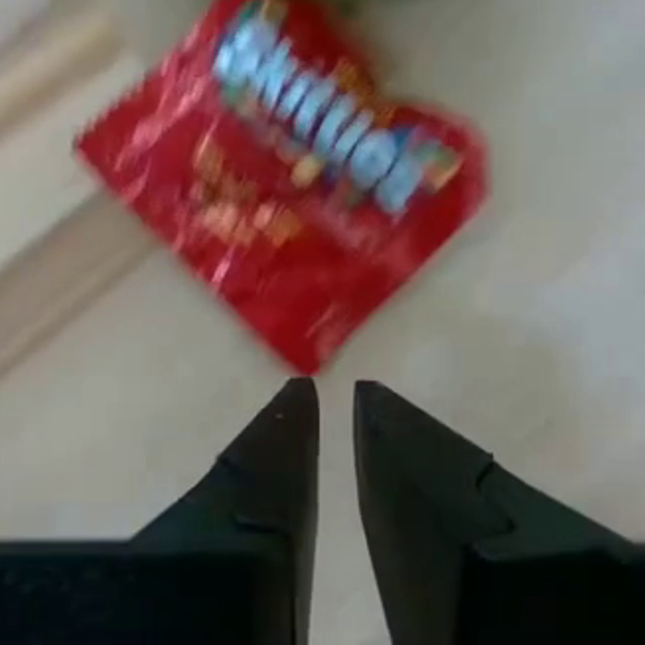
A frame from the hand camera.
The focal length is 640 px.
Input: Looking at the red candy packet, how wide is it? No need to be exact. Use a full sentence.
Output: The red candy packet measures 8 cm across.
